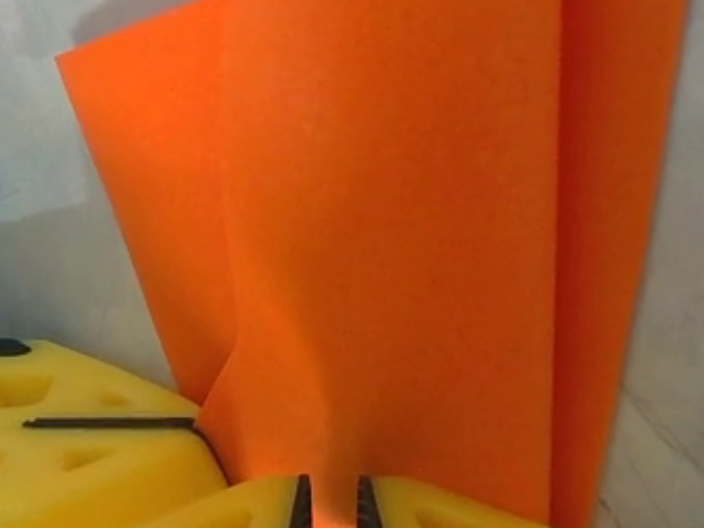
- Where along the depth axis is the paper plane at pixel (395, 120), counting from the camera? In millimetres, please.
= 73
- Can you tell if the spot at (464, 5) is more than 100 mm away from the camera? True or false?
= False
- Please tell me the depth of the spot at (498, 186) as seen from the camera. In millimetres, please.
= 70
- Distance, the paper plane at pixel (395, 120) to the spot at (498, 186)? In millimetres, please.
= 11
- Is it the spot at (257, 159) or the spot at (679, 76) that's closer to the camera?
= spot at (679, 76)
